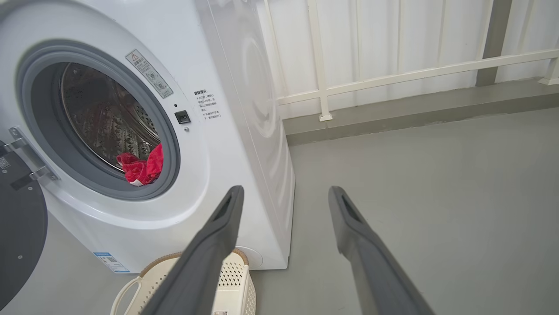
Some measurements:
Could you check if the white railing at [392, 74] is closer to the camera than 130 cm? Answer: yes
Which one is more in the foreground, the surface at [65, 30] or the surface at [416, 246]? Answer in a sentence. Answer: Looking at the surface at [65, 30] and the surface at [416, 246], what sits nearer the lens is the surface at [65, 30].
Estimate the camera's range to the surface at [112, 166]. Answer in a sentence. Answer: From the lens, the surface at [112, 166] is about 54.7 cm away.
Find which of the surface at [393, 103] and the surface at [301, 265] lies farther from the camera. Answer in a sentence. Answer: Between the surface at [393, 103] and the surface at [301, 265], the one lying at greater depth is the surface at [393, 103].
